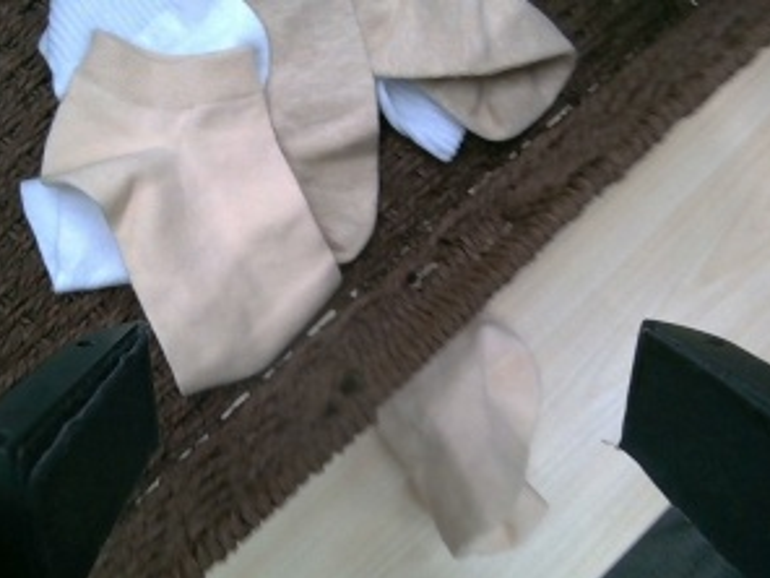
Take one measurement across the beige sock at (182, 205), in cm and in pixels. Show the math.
True span ≈ 14.2 cm
Opposite edges: (116, 39), (250, 373)
Span in the image = √((250 − 116)² + (373 − 39)²) = 360 px
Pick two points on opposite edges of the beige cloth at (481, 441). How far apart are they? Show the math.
True span ≈ 7.1 cm
Opposite edges: (412, 482), (537, 408)
Span in the image = √((537 − 412)² + (482 − 408)²) = 145 px
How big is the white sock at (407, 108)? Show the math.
True span ≈ 4.5 cm
Opposite edges: (378, 83), (457, 151)
Span in the image = √((457 − 378)² + (151 − 83)²) = 104 px
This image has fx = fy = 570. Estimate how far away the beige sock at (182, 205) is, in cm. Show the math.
Distance from the camera = focal length × true span ÷ span in the image = 570 × 14.2 ÷ 360 = 22.5 cm
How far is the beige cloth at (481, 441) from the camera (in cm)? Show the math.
Distance from the camera = focal length × true span ÷ span in the image = 570 × 7.1 ÷ 145 = 27.9 cm
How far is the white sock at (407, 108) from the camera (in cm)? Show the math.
Distance from the camera = focal length × true span ÷ span in the image = 570 × 4.5 ÷ 104 = 24.7 cm
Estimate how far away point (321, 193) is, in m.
0.25
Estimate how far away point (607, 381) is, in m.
0.28
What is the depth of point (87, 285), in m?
0.23
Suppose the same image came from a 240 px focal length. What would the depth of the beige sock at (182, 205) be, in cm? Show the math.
Distance from the camera = focal length × true span ÷ span in the image = 240 × 14.2 ÷ 360 = 9.5 cm
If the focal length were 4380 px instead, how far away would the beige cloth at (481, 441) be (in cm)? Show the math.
Distance from the camera = focal length × true span ÷ span in the image = 4380 × 7.1 ÷ 145 = 214.5 cm
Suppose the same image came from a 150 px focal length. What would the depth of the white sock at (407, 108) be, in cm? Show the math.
Distance from the camera = focal length × true span ÷ span in the image = 150 × 4.5 ÷ 104 = 6.5 cm
